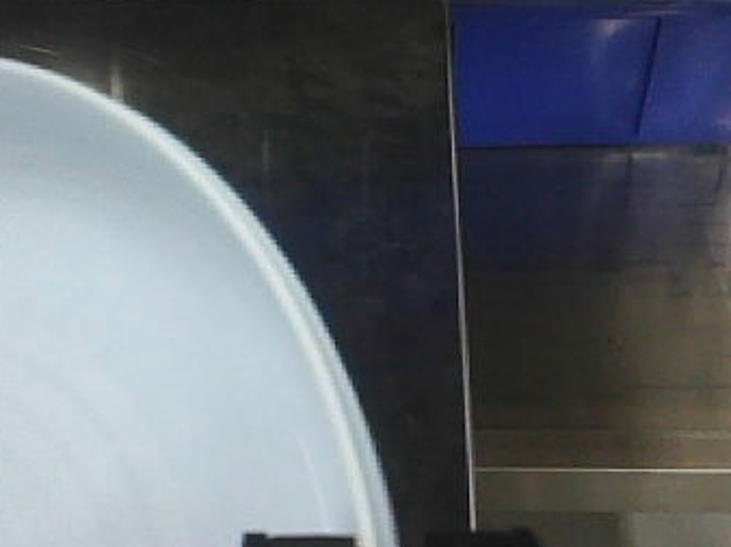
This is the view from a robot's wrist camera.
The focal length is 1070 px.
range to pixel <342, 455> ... 5.1 in
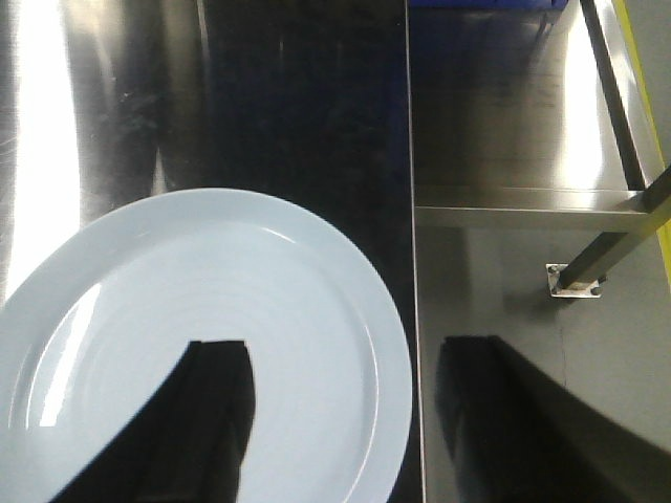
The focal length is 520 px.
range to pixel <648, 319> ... 43.6 in
